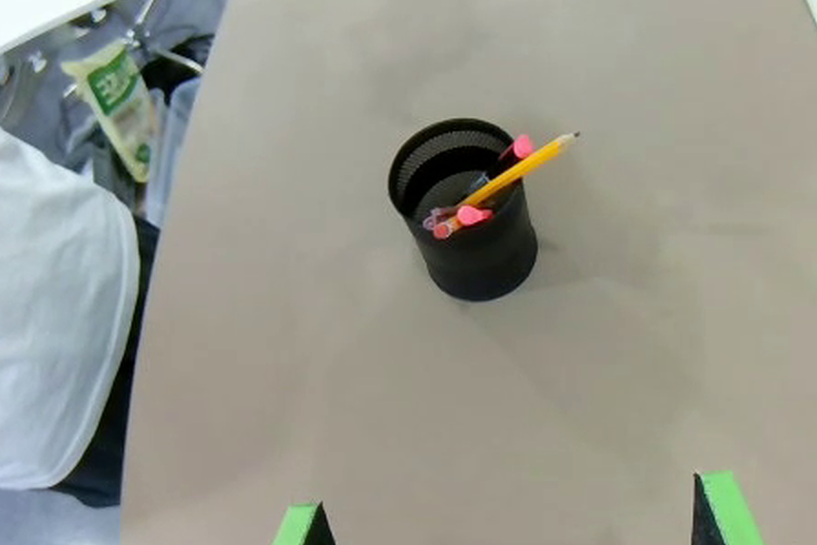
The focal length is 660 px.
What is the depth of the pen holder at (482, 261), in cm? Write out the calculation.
True size ≈ 12.4 cm
Edge pixels: (439, 122), (483, 299)
Size in pixels = √((483 - 439)² + (299 - 122)²) = 182 px
Depth = focal length × true size / size in pixels = 660 × 12.4 / 182 = 45.0 cm
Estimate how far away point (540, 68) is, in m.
0.54
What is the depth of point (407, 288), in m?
0.47
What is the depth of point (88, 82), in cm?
137.4
